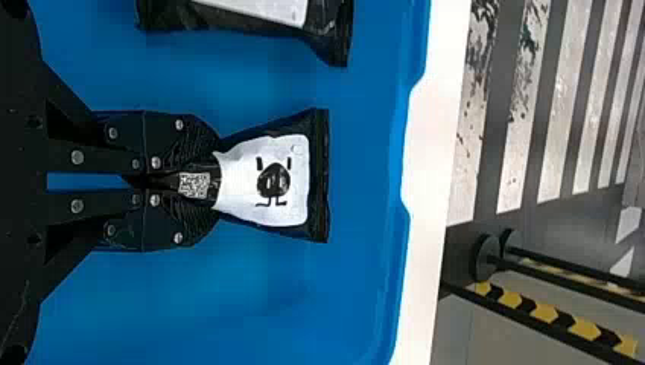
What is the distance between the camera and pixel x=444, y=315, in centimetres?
That's 198.6 centimetres.

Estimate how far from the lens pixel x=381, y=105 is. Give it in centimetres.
21.1 centimetres, roughly.

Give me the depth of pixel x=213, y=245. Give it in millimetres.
220 millimetres.

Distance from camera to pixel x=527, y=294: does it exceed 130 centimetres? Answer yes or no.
Yes.

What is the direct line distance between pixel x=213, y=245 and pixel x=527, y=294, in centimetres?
239.5 centimetres or so.

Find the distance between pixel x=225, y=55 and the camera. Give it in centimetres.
20.3 centimetres from the camera.

